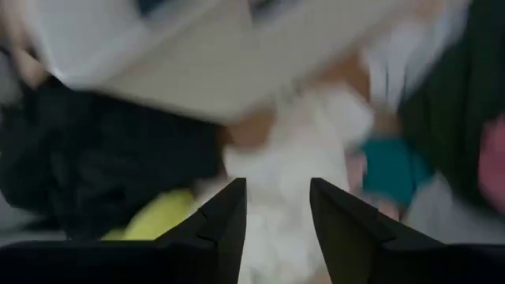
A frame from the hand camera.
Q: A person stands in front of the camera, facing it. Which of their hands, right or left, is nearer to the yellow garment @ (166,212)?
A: right
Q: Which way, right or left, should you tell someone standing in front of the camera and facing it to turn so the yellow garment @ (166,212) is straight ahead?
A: right
